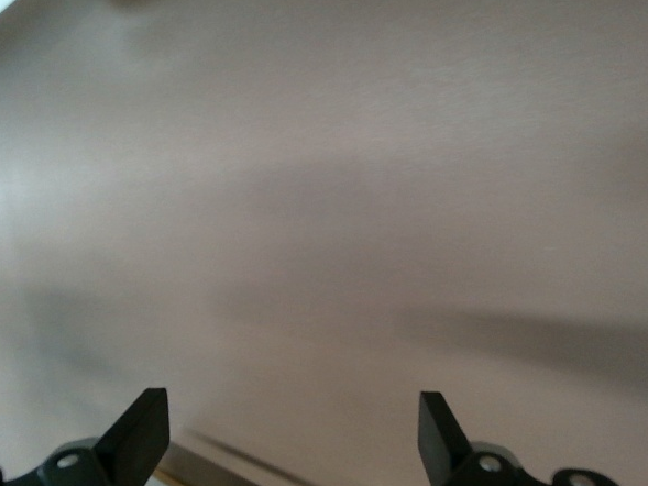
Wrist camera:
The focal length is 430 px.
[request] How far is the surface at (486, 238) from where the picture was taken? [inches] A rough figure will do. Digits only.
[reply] 8
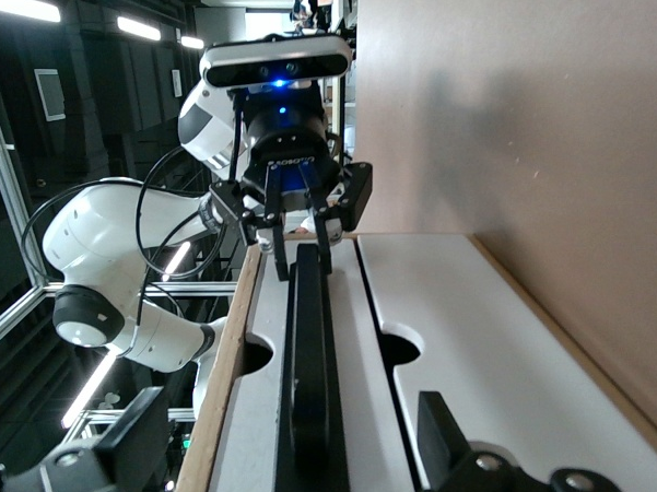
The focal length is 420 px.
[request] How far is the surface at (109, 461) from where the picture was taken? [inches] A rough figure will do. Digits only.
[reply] 4
